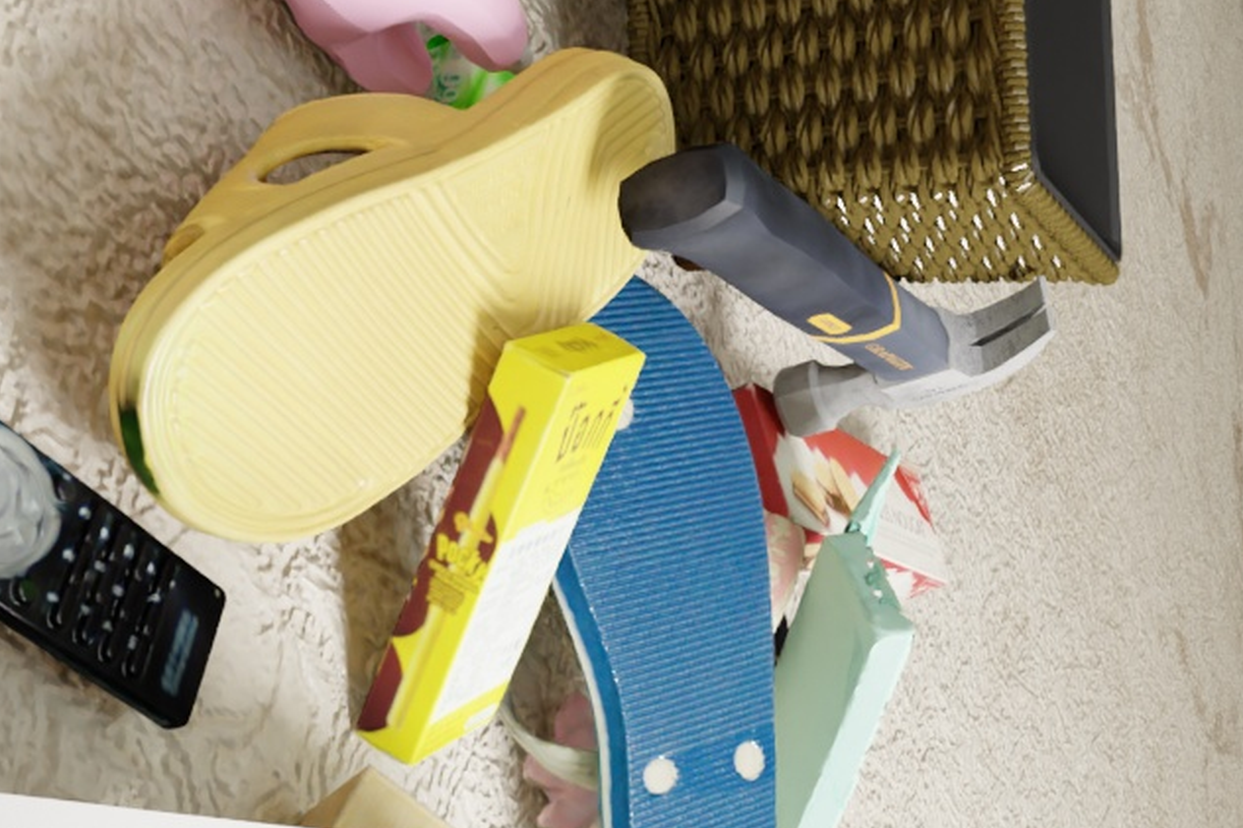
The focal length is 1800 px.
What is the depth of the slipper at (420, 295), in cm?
56.2
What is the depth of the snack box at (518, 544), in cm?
59.9
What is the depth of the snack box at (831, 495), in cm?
96.7
